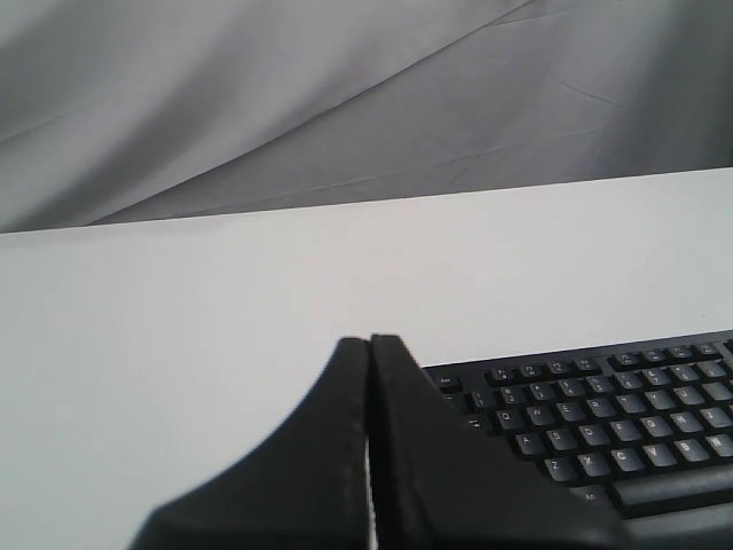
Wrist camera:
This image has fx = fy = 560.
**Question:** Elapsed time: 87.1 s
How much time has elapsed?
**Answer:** The elapsed time is 87.1 s.

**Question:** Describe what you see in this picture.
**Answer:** A black keyboard sits on a white table in front of a grey fabric backdrop, with dark gripper fingers reaching in from the bottom edge.

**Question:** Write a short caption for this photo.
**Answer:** A dark gripper beside a black keyboard on a white tabletop.

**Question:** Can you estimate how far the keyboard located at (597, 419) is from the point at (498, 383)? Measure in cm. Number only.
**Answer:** 5.9

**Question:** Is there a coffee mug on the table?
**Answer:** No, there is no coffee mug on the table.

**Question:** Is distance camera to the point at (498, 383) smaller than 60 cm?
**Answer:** Yes.

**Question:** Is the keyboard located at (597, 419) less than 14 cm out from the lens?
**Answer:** No.

